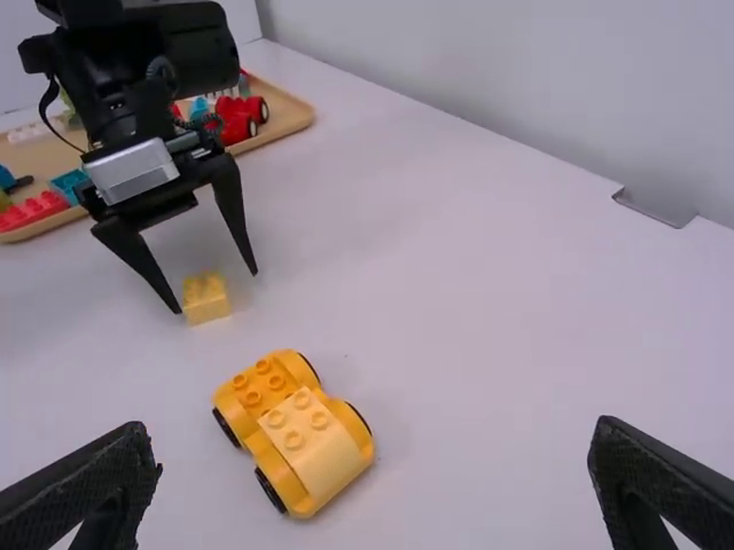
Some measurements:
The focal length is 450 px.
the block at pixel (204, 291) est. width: 32 mm.
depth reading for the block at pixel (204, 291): 332 mm.
